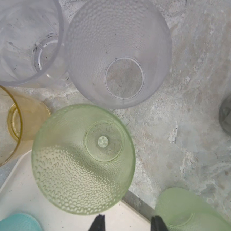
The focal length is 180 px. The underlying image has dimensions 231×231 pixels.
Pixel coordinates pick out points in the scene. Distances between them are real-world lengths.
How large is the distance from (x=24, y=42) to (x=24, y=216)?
208mm

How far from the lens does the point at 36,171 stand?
0.14m

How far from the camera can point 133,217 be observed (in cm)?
22.4

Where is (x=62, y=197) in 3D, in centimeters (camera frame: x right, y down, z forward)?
(-4.0, 5.8, 13.7)

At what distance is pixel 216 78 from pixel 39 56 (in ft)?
0.74

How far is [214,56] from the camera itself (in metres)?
0.22

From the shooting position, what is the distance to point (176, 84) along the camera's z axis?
22.1cm

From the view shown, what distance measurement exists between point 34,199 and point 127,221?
0.12 metres

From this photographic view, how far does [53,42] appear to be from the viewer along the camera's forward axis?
0.24 metres

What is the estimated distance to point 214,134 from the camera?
21.6 centimetres

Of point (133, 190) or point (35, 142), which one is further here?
point (133, 190)

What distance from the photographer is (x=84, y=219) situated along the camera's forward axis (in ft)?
0.76

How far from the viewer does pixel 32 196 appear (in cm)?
23.7

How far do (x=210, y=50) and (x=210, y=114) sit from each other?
74 millimetres

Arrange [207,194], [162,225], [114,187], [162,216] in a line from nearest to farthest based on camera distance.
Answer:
[162,225]
[114,187]
[162,216]
[207,194]

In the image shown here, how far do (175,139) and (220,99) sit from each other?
0.235 ft

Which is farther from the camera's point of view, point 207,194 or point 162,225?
point 207,194

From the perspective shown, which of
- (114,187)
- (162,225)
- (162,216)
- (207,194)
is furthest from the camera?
(207,194)

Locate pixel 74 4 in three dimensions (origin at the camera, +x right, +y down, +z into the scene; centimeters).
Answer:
(-5.1, -13.0, 23.6)

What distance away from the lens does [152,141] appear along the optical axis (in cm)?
22.4

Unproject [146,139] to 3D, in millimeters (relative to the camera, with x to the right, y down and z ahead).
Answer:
(39, 29, 225)

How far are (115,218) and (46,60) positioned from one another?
0.681ft
